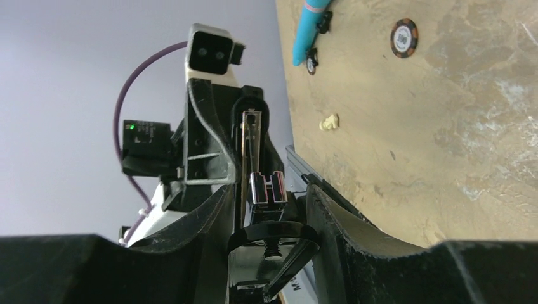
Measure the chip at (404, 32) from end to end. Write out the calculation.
Physical size ≈ 3.9 cm
Edges: (404, 19), (404, 57)
Size in the image = 57 − 19 = 38 px
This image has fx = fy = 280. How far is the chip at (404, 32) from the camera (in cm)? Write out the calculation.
Depth = focal length × physical size ÷ size in the image = 280 × 3.9 ÷ 38 = 28.7 cm
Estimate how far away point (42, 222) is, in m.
0.745
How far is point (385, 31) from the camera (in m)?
0.320
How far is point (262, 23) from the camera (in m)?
0.728
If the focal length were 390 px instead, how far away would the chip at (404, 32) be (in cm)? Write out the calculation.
Depth = focal length × physical size ÷ size in the image = 390 × 3.9 ÷ 38 = 40.0 cm
